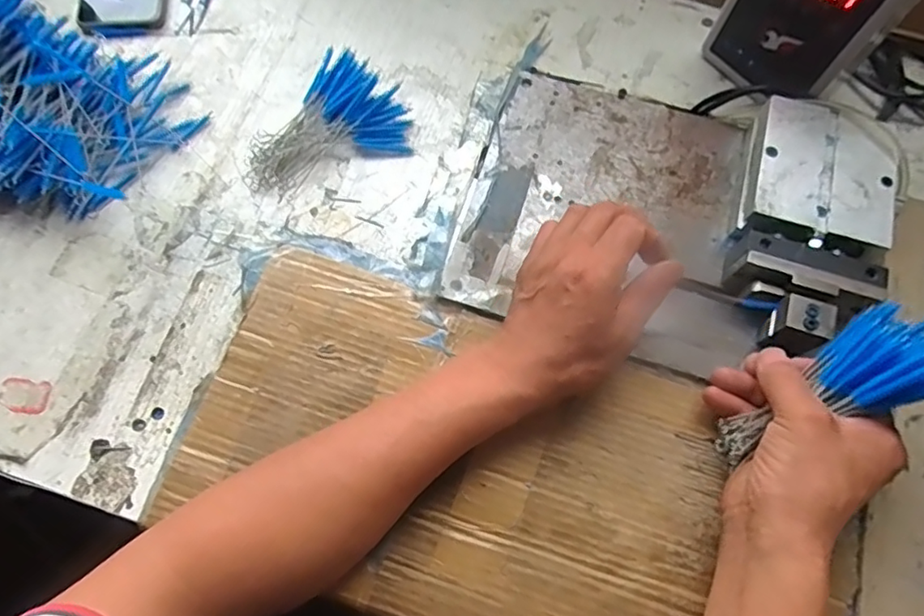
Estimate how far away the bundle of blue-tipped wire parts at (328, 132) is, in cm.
47.2
